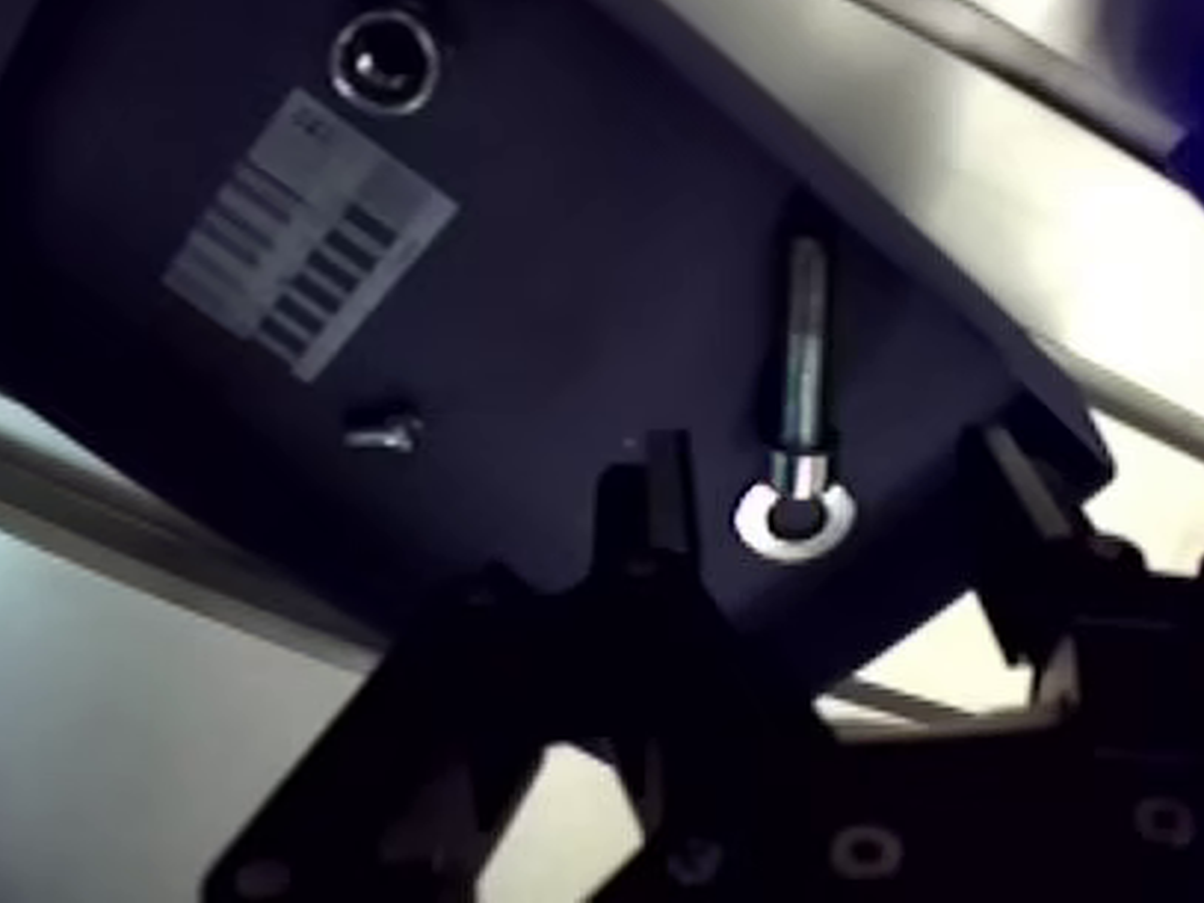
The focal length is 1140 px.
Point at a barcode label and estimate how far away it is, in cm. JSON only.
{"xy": [320, 220], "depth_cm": 19.7}
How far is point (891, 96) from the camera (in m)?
0.19
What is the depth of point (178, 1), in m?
0.18
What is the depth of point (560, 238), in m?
0.20
